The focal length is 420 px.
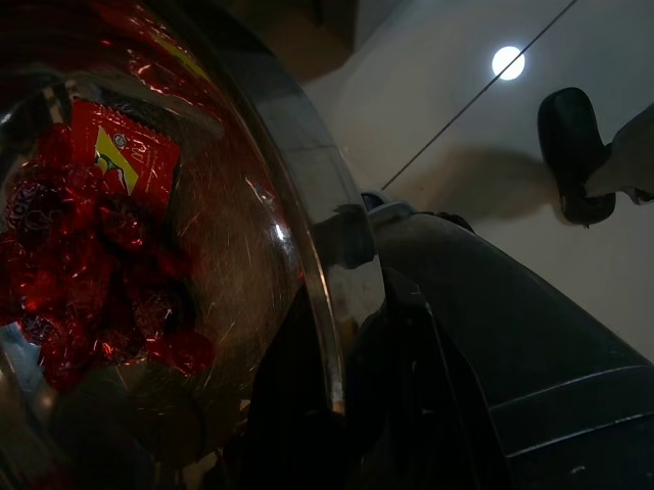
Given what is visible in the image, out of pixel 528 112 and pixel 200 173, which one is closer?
pixel 200 173

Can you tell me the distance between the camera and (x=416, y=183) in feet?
2.062

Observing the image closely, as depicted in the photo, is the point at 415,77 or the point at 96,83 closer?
the point at 96,83

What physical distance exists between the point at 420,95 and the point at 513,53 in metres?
0.138

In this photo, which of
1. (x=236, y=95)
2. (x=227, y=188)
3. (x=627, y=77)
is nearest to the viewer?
(x=236, y=95)

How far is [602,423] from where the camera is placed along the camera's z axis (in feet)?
0.302

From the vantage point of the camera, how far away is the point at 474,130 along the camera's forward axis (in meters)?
0.604

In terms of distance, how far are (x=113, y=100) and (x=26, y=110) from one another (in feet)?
0.121

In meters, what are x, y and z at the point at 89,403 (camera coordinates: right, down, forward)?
(-0.093, 0.061, 0.159)

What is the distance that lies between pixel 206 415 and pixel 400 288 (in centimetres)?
10.3

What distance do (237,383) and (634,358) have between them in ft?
0.383

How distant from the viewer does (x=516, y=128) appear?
59.9 centimetres

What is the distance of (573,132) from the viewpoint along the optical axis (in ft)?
1.838

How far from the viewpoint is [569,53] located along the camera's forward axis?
571mm

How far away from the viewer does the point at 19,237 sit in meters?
0.144

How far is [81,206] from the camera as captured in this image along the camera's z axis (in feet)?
0.465

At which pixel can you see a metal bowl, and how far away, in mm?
(306, 203), 60 mm

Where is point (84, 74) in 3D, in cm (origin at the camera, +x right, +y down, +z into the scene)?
(-7.3, -5.1, 12.3)
